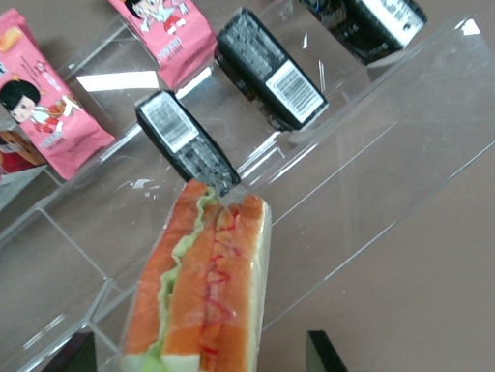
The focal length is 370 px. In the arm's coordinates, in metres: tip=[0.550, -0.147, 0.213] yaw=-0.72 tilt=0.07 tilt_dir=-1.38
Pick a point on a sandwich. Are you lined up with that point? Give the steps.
Sandwich: at (203, 294)
Spot straight below the gripper: (204, 336)
Offset right in the image ≈ 0.000 m
Offset up in the image ≈ 0.021 m
Image right, in the arm's axes = (cos(yaw), sin(yaw)) = (cos(-0.72), sin(-0.72)) = (0.752, -0.659)
Image up, in the arm's axes = (-sin(yaw), cos(yaw)) = (0.659, 0.752)
Move = offset right × image right + offset up × image up = 0.000 × (0.752, -0.659) + 0.021 × (0.659, 0.752) = (0.014, 0.016) m
Goal = tip + move = (0.550, -0.147) + (0.014, 0.016) = (0.564, -0.131) m
Length of the move = √(0.014² + 0.016²) = 0.021 m
Lined up (within 0.02 m)? 0.021 ≥ 0.02, so no
